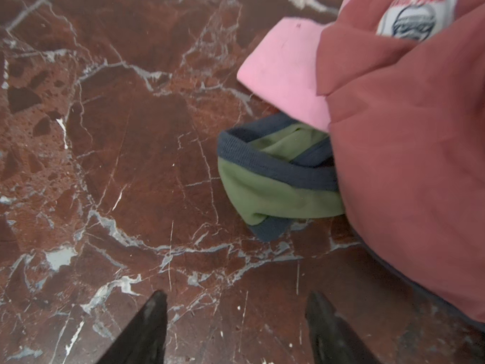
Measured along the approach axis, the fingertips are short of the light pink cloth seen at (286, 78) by 14.4 cm.
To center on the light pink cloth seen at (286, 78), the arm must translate right.
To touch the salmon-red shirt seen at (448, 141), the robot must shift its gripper 11.3 cm right, 4.1 cm up and 5.3 cm forward.
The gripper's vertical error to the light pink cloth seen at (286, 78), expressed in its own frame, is 5.7 cm up.
